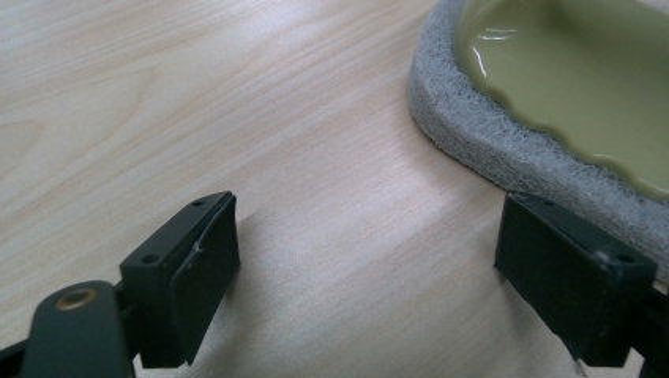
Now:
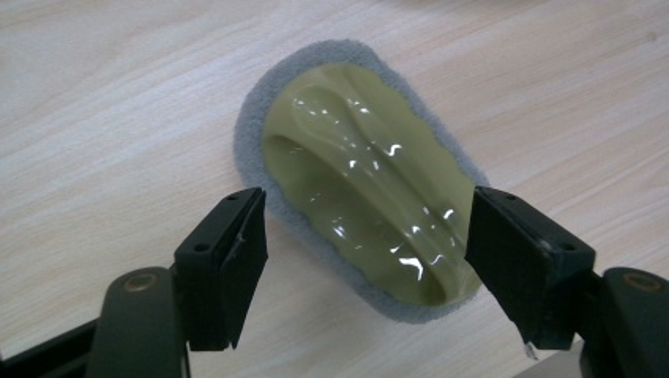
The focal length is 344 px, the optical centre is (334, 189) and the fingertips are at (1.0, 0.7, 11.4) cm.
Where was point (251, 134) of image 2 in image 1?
[443, 53]
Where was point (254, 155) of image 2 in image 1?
[456, 71]
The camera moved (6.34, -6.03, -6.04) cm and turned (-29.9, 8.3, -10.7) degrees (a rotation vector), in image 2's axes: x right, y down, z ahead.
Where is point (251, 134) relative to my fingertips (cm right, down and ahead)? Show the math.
In image 1: (443, 53)
Lens distortion: small
Corrected for the turn = (443, 53) rotated by (29.9, -8.3, 10.7) degrees = (478, -190)
Parallax in y = -190 − 134 = -324 px
Pixels from centre = -190 − 189 = -379 px
Depth = (focal length × move down − pixels from centre × move ahead) / parallax = (344 × (-6.03) − (-379) × (-6.04)) / (-324) = (-2074.32 − 2289.16) / (-324) = -4363.48 / (-324) = 13.5 cm
Right of the camera = (x − centre x) × depth / focal length = (251 − 334) × 13.5 / 344 = -3.3 cm
Down from the camera = (y − centre y) × depth / focal length = (134 − 189) × 13.5 / 344 = -2.2 cm
From the fingertips = (right, down, depth) − fingertips = (-3.3, -2.2, 13.5) − (1.0, 0.7, 11.4) = (-4.3, -2.9, 2.1) cm
Between the fingers? no
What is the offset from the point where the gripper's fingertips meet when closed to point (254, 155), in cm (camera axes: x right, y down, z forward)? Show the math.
In image 1: (456, 71)
Lens distortion: small
Corrected for the turn = (456, 71) rotated by (29.9, -8.3, 10.7) degrees = (483, -151)
Parallax in y = -151 − 155 = -306 px
Pixels from centre = -151 − 189 = -340 px
Depth = (focal length × move down − pixels from centre × move ahead) / parallax = (344 × (-6.03) − (-340) × (-6.04)) / (-306) = (-2074.32 − 2053.6) / (-306) = -4127.92 / (-306) = 13.5 cm
Right of the camera = (x − centre x) × depth / focal length = (254 − 334) × 13.5 / 344 = -3.1 cm
Down from the camera = (y − centre y) × depth / focal length = (155 − 189) × 13.5 / 344 = -1.3 cm
From the fingertips = (right, down, depth) − fingertips = (-3.1, -1.3, 13.5) − (1.0, 0.7, 11.4) = (-4.1, -2.0, 2.1) cm
Between the fingers? no
